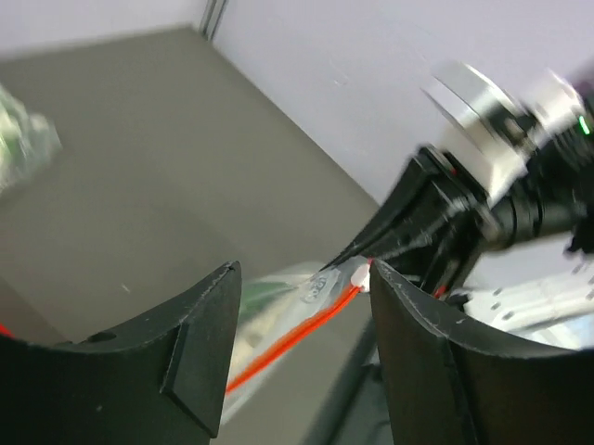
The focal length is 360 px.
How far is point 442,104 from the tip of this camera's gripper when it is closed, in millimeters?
118

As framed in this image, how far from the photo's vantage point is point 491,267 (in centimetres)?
84.5

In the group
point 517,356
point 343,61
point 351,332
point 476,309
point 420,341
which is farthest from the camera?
point 343,61

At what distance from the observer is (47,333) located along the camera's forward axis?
0.394 metres

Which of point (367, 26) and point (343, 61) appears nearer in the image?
point (367, 26)

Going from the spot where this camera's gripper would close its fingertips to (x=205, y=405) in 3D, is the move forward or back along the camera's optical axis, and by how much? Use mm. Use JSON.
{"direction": "back", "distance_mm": 50}

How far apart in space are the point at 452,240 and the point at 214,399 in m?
0.177

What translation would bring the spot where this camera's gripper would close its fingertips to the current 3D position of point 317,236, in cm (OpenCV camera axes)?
(2.9, 0.6, 52.1)

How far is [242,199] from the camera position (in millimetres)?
630

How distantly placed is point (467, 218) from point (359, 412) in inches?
16.19

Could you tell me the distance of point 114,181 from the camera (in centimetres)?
53.0

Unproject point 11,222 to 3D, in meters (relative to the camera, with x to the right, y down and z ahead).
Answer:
(-0.352, 0.000, 0.434)

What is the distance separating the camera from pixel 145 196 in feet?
1.775

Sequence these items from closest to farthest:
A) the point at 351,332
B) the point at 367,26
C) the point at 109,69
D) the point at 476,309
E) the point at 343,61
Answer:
the point at 476,309
the point at 351,332
the point at 109,69
the point at 367,26
the point at 343,61

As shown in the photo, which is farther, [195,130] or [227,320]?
[195,130]

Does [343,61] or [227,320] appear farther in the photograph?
[343,61]

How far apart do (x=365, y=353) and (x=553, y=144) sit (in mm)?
452

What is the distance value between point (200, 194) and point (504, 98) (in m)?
0.494

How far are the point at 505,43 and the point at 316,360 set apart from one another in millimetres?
593

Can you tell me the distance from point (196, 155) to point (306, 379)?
409 millimetres

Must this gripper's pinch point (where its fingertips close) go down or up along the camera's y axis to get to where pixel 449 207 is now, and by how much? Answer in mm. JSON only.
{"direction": "up", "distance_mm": 28}

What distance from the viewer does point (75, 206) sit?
48.2cm

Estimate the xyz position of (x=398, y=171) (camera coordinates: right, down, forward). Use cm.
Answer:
(21.8, -11.5, 81.7)

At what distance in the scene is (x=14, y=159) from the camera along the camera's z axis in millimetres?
406

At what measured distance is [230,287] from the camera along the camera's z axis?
12.8cm

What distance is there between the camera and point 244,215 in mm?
613

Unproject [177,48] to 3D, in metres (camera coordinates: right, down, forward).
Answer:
(-0.263, -0.371, 0.764)
